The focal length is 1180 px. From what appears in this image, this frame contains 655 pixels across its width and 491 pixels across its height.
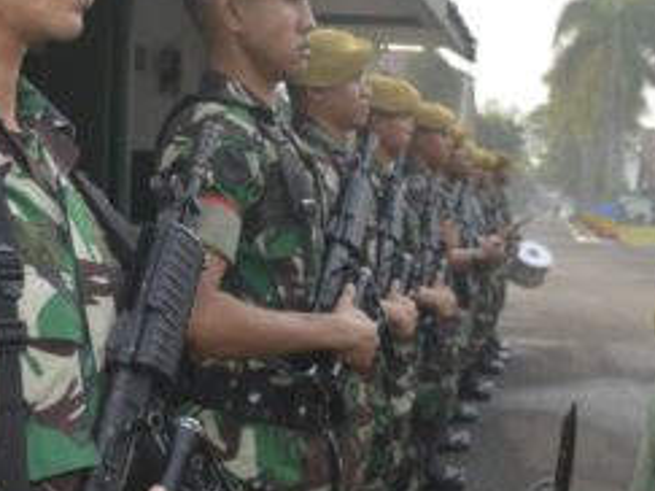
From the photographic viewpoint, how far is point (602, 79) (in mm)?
55062

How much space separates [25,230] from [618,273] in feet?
79.5

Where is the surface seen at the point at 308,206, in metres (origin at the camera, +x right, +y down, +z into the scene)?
(-0.05, -0.10, 3.02)

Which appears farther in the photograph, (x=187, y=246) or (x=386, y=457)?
(x=386, y=457)

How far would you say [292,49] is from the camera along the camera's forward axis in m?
3.23

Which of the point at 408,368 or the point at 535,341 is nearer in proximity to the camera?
the point at 408,368

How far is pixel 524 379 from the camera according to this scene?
1097 centimetres

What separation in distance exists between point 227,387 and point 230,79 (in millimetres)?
833

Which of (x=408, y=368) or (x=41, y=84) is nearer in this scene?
(x=408, y=368)

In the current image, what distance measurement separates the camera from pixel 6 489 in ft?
4.80

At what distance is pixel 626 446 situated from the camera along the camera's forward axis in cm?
792

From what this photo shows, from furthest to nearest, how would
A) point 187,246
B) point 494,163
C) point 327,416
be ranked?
point 494,163
point 327,416
point 187,246

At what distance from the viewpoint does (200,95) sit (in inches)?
119

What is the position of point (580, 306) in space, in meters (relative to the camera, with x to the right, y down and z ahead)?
(3.84, 0.92, 17.69)

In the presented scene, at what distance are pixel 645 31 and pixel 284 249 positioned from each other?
54.8 metres

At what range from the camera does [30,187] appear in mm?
1621

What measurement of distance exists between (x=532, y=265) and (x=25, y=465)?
33.2ft

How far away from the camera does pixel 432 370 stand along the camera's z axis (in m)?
6.75

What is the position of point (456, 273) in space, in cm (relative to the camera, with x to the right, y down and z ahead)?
(91, 20, 825)

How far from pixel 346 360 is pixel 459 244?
5247 millimetres

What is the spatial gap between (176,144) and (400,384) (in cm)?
269

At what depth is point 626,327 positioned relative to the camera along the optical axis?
1478cm

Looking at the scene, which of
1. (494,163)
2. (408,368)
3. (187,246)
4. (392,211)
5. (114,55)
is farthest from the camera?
(494,163)
